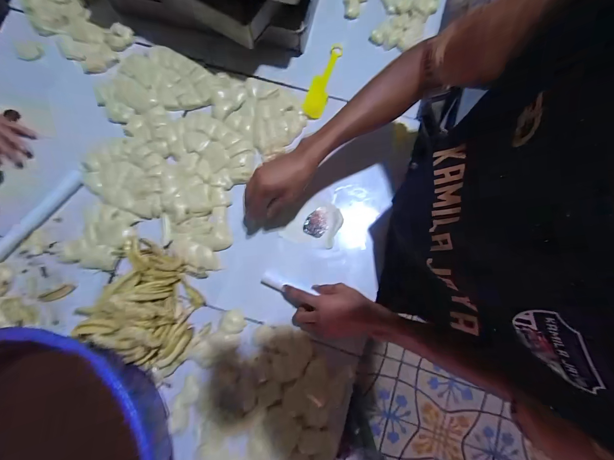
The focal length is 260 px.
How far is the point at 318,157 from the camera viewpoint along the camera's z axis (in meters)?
0.403

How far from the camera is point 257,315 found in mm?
488

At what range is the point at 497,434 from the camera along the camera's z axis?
120.8cm

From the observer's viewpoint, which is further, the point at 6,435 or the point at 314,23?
the point at 314,23

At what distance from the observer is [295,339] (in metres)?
0.478

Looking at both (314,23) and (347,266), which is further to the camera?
(314,23)

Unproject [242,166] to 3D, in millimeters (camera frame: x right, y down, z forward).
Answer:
(-131, -130, 534)

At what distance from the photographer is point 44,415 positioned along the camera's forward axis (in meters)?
0.426

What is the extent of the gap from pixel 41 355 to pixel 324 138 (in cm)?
57.0

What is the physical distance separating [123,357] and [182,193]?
29.8cm

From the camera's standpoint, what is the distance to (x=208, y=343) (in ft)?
1.545

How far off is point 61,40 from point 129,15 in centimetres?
16.2

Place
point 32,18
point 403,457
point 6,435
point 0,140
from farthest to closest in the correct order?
point 403,457 > point 32,18 > point 0,140 > point 6,435

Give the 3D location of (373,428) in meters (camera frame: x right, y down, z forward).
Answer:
(0.311, 0.922, 1.218)

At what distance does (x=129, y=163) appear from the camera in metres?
0.547

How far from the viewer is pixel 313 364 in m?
0.463

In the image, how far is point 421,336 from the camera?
387 millimetres

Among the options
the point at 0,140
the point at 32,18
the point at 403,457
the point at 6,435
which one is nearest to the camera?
the point at 6,435

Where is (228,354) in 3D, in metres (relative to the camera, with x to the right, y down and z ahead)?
(-0.139, 0.221, 0.465)

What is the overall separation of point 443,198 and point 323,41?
493mm

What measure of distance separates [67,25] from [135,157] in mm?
392

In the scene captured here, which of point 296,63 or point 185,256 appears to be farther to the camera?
point 296,63

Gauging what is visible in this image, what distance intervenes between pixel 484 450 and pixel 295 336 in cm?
140.5
